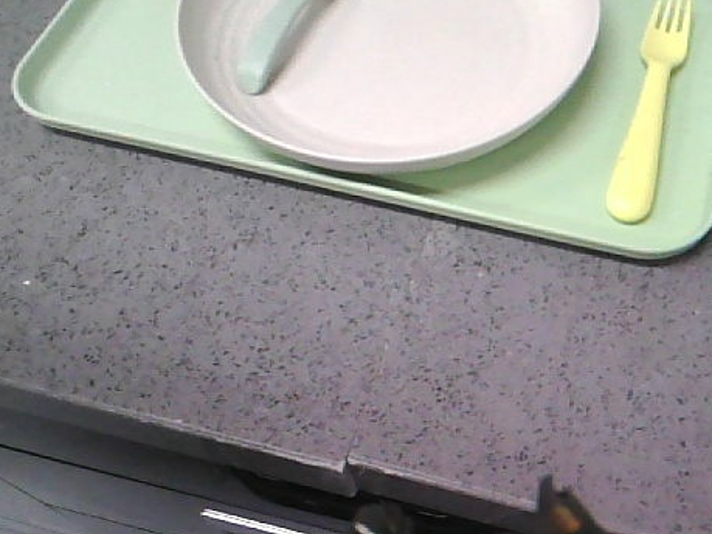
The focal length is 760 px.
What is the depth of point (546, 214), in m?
0.376
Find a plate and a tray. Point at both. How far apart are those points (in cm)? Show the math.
Plate: at (396, 83), depth ≈ 41.6 cm
Tray: at (104, 75), depth ≈ 42.6 cm
Gap across the image ≈ 16.2 cm
Depth gap = 42.6 - 41.6 = 1.0 cm
Straight-line distance = sqrt(gap across the image^2 + depth gap^2) = sqrt(16.2^2 + 1.0^2) = 16.2 cm
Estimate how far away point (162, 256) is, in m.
0.372
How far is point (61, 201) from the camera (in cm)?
38.9
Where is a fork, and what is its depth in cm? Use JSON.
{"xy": [669, 28], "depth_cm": 43.7}
